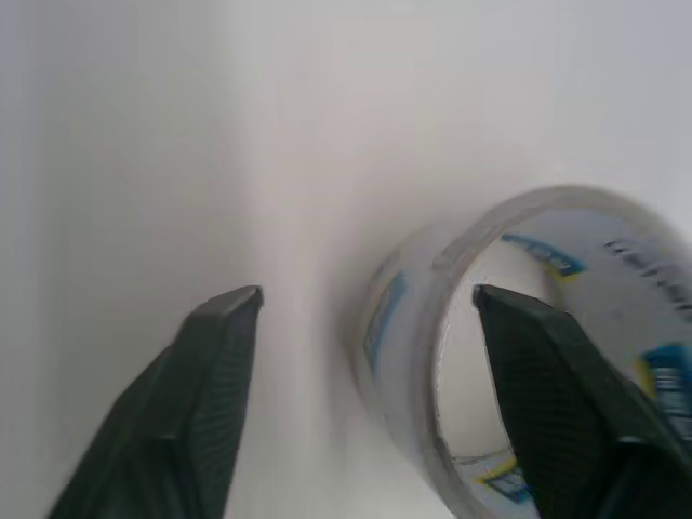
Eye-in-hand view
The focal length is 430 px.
So how far away from us is the point at 296,381 in this picture? A rough figure will do.
124 mm
The point at 563,248 farther than the point at 207,389 by? A rough figure will do.
72 mm
Let me know the depth of the tape roll located at 415,342. A rough figure will do.
95 mm
distance camera the point at 300,430
A rough figure will do.
122 mm
